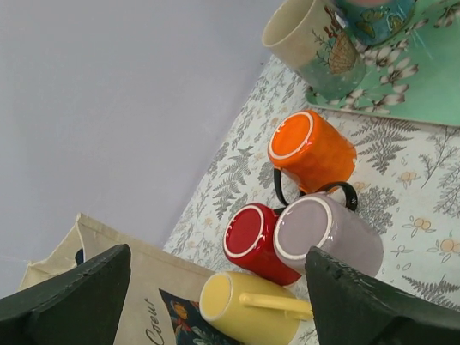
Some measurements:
Prompt: Between the yellow mug @ (246, 306) and the orange mug @ (309, 150), which object is the farther one from the gripper's fingertips?
Response: orange mug

Prompt: In screen terms, is the red mug @ (248, 240) up or down from the yellow mug @ (246, 306)?
Response: up

Prompt: On which side of the gripper's jaws does the red mug @ (248, 240) appear in the photo, left or right?
Response: right

